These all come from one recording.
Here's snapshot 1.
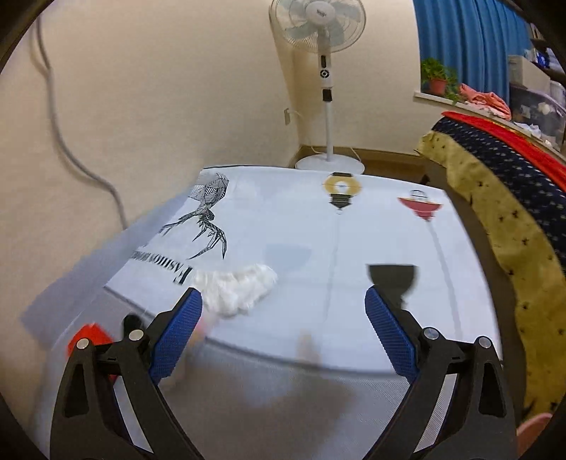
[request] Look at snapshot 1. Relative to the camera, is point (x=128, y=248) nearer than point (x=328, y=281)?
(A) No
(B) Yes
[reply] (A) No
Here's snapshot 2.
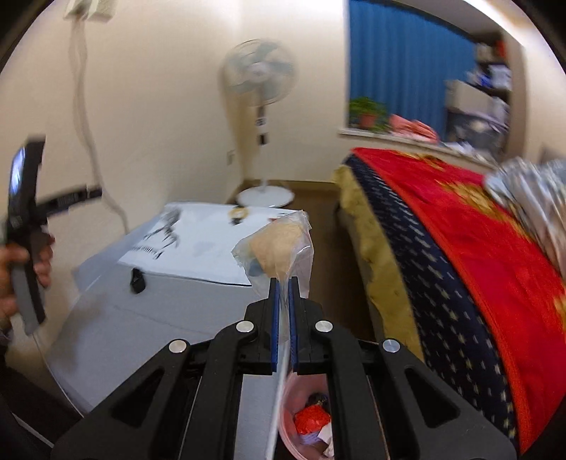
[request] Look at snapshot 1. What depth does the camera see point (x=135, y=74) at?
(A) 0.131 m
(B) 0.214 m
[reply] (B) 0.214 m
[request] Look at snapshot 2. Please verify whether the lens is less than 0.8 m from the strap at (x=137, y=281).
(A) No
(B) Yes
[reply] (B) Yes
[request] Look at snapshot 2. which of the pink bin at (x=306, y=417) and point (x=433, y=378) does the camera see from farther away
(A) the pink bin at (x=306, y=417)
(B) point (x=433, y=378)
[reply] (A) the pink bin at (x=306, y=417)
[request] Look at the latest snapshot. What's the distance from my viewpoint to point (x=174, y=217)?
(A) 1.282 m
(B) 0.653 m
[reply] (B) 0.653 m
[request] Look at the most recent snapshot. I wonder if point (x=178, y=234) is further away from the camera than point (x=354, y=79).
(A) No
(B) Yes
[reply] (A) No
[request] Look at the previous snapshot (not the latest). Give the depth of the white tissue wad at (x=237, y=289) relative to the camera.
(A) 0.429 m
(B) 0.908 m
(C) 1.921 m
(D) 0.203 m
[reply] (D) 0.203 m
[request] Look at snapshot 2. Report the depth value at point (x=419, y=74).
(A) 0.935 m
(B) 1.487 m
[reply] (B) 1.487 m
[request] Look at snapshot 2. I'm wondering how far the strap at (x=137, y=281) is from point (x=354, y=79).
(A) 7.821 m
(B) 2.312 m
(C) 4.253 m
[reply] (B) 2.312 m
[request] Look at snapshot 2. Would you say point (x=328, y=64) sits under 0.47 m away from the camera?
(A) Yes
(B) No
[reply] (B) No
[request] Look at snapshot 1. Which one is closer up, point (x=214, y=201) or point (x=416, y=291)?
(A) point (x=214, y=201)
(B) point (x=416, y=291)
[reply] (B) point (x=416, y=291)
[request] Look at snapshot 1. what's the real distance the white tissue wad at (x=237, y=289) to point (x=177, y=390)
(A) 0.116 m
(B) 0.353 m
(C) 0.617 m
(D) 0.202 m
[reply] (A) 0.116 m
